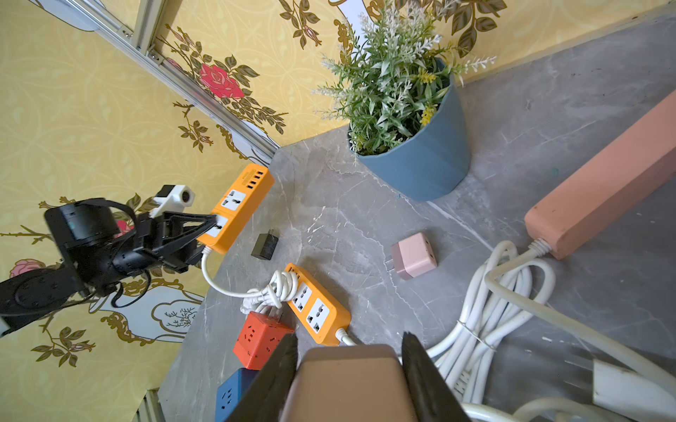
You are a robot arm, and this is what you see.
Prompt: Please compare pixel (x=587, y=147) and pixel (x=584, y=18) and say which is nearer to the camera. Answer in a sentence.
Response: Pixel (x=587, y=147) is closest.

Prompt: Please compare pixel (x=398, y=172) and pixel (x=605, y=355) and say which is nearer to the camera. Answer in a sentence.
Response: Pixel (x=605, y=355) is closest.

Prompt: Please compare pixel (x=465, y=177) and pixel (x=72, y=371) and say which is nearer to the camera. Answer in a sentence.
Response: Pixel (x=465, y=177) is closest.

